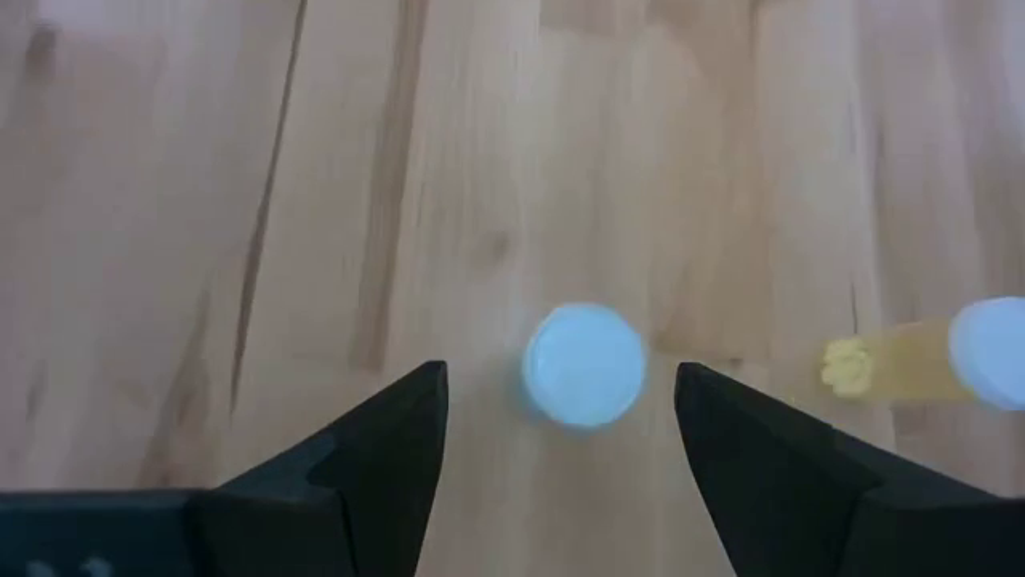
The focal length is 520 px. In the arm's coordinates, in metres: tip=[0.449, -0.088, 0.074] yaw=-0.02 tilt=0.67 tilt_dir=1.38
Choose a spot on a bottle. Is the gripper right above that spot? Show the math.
Bottle: pixel (931, 359)
Spot straight below the gripper: (565, 383)
Gap right in the image ≈ 0.102 m
Gap up in the image ≈ 0.009 m
Image right, in the arm's axes = (cos(yaw), sin(yaw)) = (cos(-0.02), sin(-0.02)) = (1.000, -0.020)
Image up, in the arm's axes = (-sin(yaw), cos(yaw)) = (0.020, 1.000)
Move = gap right × image right + gap up × image up = 0.102 × (1.000, -0.020) + 0.009 × (0.020, 1.000) = (0.102, 0.007) m
Goal = tip + move = (0.449, -0.088) + (0.102, 0.007) = (0.551, -0.081) m
Length of the move = √(0.102² + 0.007²) = 0.102 m
Lined up (within 0.02 m)? 0.102 ≥ 0.02, so no
